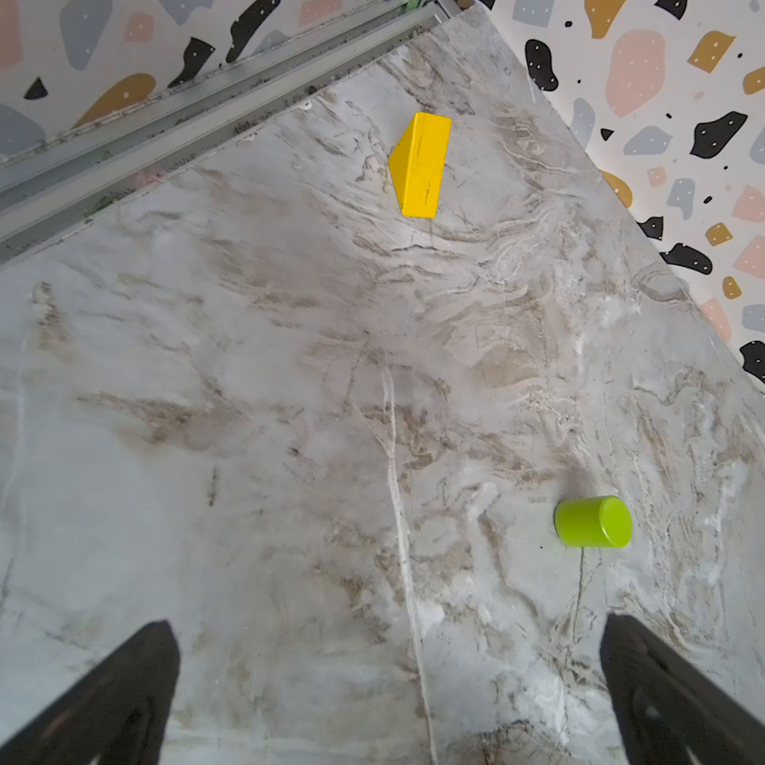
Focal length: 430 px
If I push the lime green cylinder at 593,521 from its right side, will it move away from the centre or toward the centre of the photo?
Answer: toward the centre
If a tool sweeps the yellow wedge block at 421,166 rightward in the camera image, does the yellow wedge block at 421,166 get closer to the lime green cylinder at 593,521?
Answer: yes
